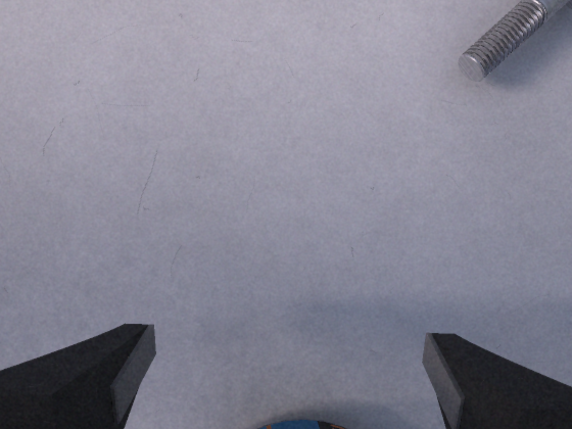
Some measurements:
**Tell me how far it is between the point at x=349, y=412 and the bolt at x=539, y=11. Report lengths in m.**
0.163 metres.

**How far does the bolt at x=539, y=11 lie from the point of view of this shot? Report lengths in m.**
0.146 metres.

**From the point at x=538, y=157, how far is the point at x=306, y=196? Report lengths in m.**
0.096 metres.

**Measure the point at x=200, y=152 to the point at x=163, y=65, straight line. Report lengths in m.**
0.033 metres.

